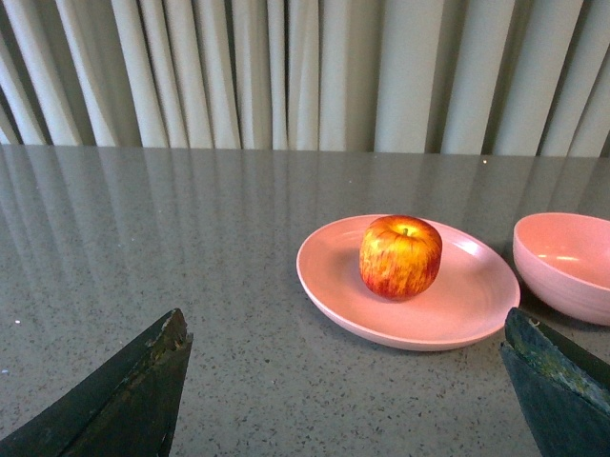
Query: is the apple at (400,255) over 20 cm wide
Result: no
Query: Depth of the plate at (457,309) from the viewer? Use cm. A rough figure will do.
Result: 33 cm
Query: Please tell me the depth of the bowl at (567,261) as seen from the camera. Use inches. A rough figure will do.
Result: 15 in
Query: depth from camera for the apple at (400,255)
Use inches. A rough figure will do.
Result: 12 in
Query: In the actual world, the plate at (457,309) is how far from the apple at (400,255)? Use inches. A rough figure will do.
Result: 3 in
